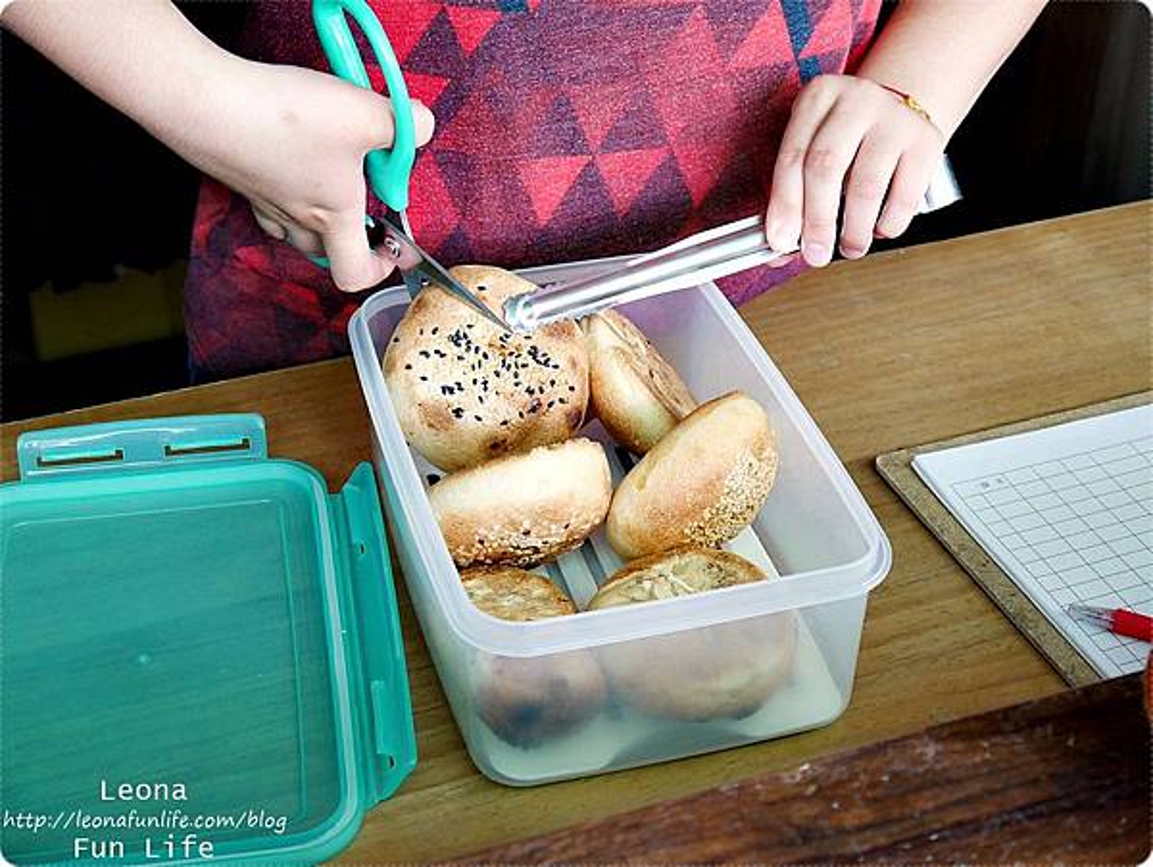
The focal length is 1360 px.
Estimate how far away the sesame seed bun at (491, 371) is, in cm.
64.6
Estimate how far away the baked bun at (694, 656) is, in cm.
56.3
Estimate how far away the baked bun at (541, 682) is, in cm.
55.3
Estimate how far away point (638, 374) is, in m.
0.675
